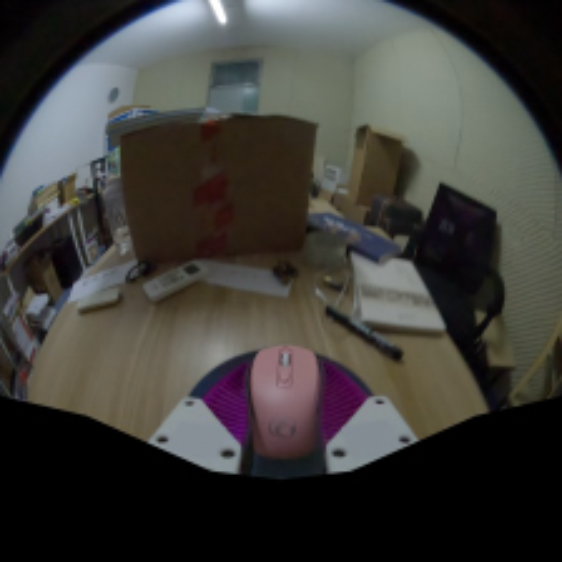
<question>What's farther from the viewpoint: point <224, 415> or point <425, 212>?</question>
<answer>Point <425, 212></answer>
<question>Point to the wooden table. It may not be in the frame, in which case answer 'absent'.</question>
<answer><176, 352></answer>
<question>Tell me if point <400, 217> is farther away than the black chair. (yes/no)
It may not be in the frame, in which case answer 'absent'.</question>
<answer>Yes</answer>
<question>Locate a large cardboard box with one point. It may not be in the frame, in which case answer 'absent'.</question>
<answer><219, 184></answer>
